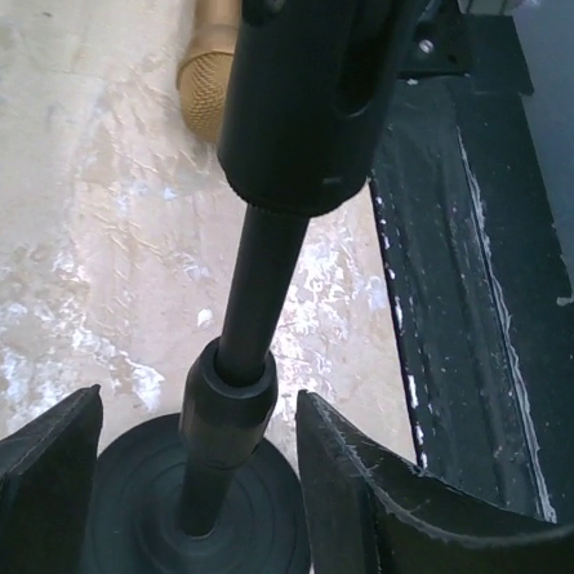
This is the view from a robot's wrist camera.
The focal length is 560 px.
(1) Quick one: fingertip distance to the gold microphone?
Solution: 22 centimetres
